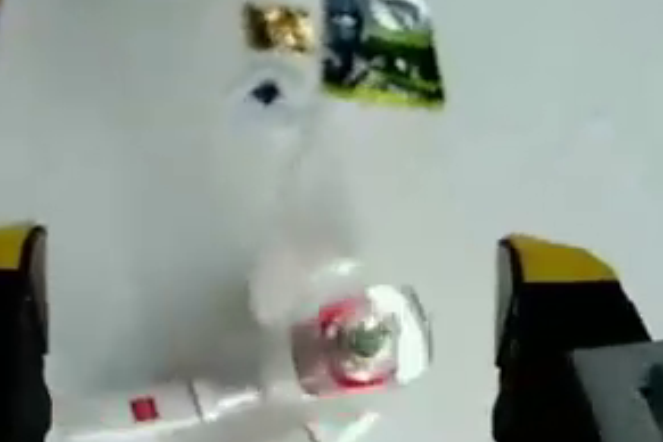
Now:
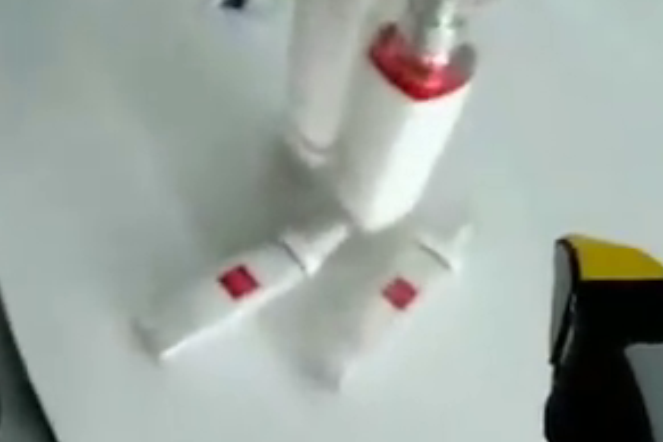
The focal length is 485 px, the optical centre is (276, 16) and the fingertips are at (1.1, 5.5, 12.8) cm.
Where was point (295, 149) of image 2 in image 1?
[250, 295]
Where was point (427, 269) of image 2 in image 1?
out of view
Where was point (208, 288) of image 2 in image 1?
[120, 404]
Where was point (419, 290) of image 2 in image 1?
out of view
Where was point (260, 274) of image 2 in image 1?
[164, 410]
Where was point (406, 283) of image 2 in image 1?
out of view
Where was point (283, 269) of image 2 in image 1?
[185, 412]
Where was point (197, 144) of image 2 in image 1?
[170, 253]
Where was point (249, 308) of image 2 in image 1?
[151, 430]
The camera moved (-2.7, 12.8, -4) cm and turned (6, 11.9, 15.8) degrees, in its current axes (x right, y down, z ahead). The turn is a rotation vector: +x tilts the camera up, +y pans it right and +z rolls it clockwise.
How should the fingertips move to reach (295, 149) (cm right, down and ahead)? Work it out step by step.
In image 1: (250, 295)
Lens distortion: too large to triangulate
Estimated depth ≈ 28.8 cm
Right of the camera ≈ 1.1 cm
Down from the camera ≈ 8.1 cm
From the fingertips = (right, down, depth) - fingertips = (1.1, 8.1, 28.8) - (1.1, 5.5, 12.8) = (0.0, 2.6, 16.0) cm
Is that point where the fingertips would close? no
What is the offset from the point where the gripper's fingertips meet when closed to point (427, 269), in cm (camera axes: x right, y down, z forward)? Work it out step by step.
In image 1: out of view, so can't triangulate
Estimated depth ≈ 20.6 cm
Right of the camera ≈ 7.4 cm
Down from the camera ≈ 12.4 cm
From the fingertips = (right, down, depth) - fingertips = (7.4, 12.4, 20.6) - (1.1, 5.5, 12.8) = (6.3, 6.9, 7.8) cm
Is that point where the fingertips would close? no
